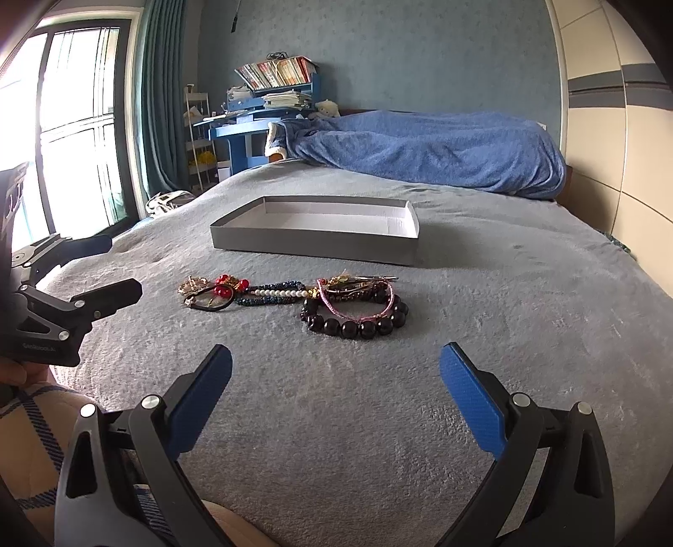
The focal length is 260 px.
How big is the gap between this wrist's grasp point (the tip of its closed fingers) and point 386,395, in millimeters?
60

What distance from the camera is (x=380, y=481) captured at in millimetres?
104

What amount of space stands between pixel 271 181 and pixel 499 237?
699 millimetres

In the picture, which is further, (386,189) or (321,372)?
(386,189)

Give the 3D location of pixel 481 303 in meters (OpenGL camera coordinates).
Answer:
(0.157, -0.029, -0.241)

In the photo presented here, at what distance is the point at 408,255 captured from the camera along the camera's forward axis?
30.5 centimetres

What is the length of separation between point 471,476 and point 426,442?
1.47 inches

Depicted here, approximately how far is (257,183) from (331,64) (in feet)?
4.87

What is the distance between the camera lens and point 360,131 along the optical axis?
1107mm

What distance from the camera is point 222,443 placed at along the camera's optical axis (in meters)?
0.12

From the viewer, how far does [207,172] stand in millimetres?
2038

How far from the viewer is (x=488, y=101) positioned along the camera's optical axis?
127.1 centimetres

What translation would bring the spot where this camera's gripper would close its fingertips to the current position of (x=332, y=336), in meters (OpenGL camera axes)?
(-0.002, -0.013, -0.078)

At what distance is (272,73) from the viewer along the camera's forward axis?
4.735ft

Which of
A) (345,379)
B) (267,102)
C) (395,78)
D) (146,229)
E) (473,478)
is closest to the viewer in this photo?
(473,478)

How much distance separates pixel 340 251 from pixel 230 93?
208.9 centimetres

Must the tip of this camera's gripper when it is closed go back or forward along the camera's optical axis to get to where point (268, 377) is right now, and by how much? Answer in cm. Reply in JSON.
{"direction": "forward", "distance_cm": 3.9}

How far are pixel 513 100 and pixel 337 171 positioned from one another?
1.53 metres

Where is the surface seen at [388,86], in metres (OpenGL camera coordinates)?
(0.394, 1.358, -1.458)

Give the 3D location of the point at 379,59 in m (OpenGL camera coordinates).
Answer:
(0.334, 1.562, -1.361)

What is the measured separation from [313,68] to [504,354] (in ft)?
6.74

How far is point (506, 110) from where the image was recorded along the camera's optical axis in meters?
1.25

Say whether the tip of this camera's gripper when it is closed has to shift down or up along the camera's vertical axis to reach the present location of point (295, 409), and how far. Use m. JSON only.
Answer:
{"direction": "down", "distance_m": 0.047}

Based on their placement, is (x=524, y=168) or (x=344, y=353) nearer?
(x=344, y=353)

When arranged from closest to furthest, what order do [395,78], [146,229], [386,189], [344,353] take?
[344,353] → [146,229] → [386,189] → [395,78]

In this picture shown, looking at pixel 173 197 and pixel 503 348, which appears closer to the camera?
pixel 503 348

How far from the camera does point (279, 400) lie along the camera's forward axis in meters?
0.15
